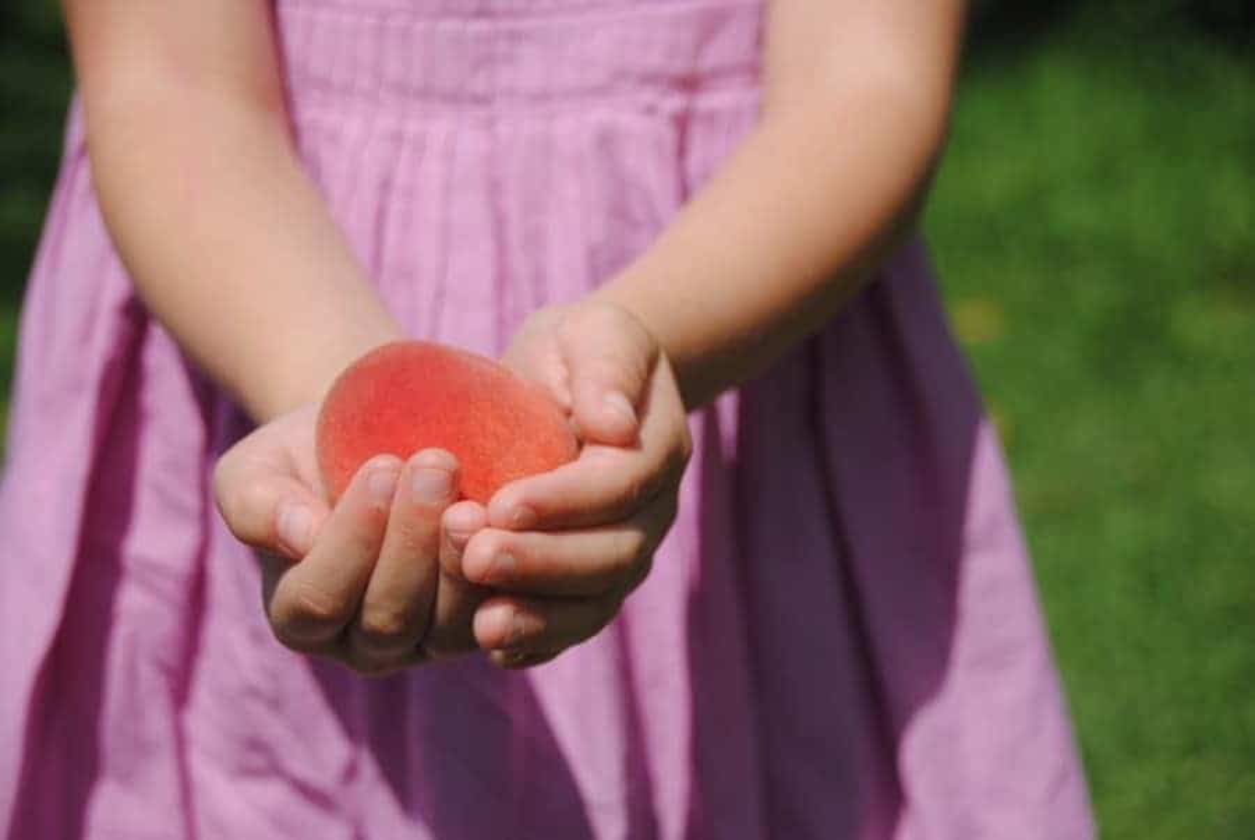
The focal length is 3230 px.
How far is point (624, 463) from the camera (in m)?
0.730
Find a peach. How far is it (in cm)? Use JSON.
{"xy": [439, 417], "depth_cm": 74.6}
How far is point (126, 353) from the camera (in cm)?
92.0
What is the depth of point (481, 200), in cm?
88.8
